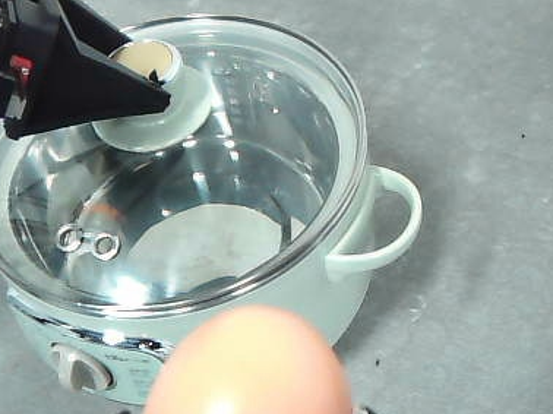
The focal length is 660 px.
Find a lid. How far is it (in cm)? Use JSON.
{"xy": [148, 221], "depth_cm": 52.3}
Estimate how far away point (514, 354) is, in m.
0.439
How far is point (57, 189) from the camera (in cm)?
46.2
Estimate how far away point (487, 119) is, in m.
0.558
